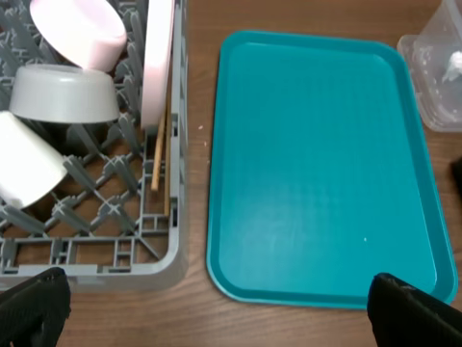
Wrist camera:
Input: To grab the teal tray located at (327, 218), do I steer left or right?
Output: right
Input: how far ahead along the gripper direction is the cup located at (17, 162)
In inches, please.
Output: 8.2 inches
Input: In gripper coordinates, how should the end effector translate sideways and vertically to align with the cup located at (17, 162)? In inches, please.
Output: left: 7.8 inches, down: 2.0 inches
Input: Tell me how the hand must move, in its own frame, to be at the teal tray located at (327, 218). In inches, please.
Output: right: 5.5 inches, down: 6.1 inches, forward: 10.5 inches
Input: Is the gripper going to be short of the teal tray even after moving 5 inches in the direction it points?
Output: yes
